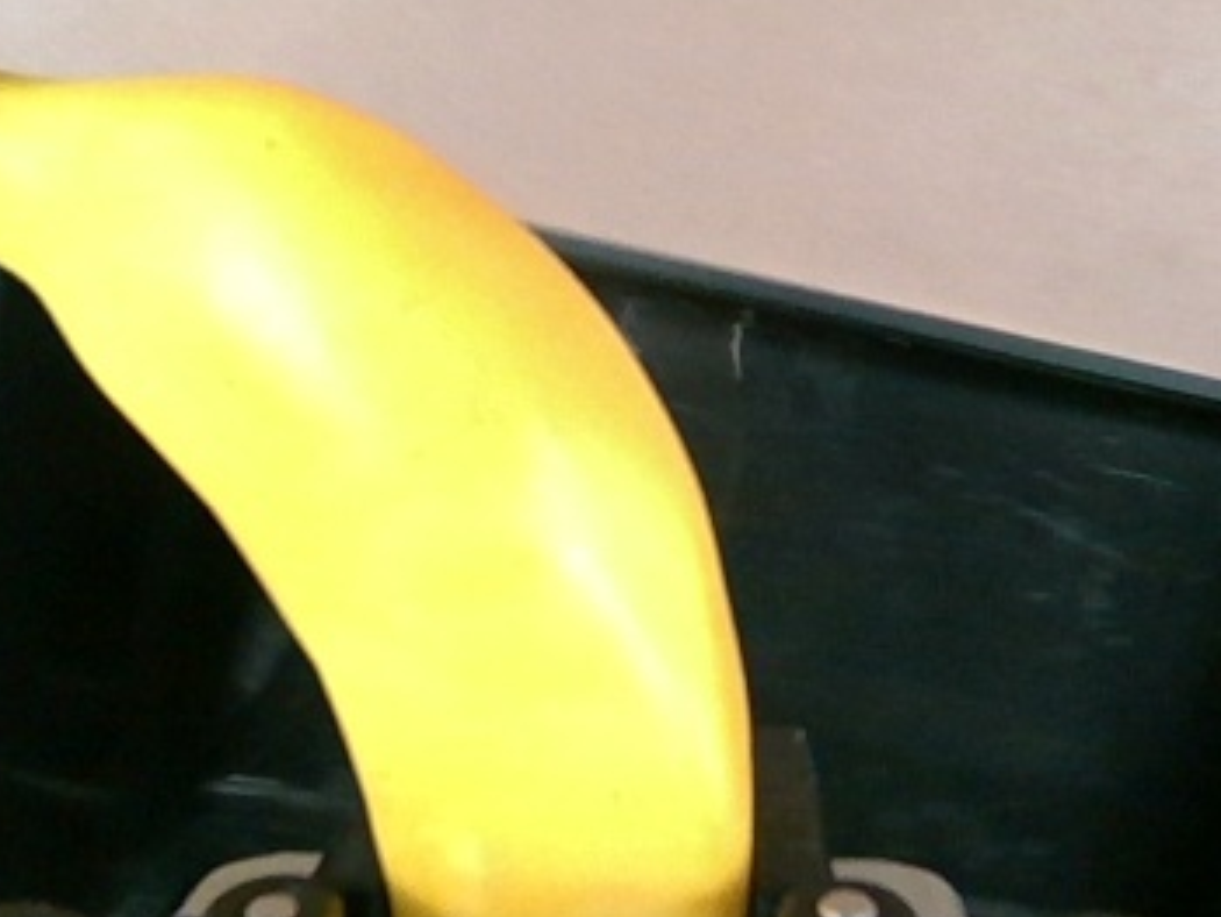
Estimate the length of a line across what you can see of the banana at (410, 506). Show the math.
Physical size ~ 9.8 cm
Endpoints: (60, 80), (737, 905)
Size in pixels = sqrt((737 - 60)**2 + (905 - 80)**2) = 1067 px
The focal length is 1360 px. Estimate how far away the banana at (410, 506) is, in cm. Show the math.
Distance = focal length * physical size / size in pixels = 1360 * 9.8 / 1067 = 12.5 cm
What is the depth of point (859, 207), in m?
0.345
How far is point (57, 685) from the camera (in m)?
0.319
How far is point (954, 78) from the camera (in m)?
0.341
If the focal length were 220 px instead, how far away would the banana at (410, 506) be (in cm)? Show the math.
Distance = focal length * physical size / size in pixels = 220 * 9.8 / 1067 = 2.0 cm
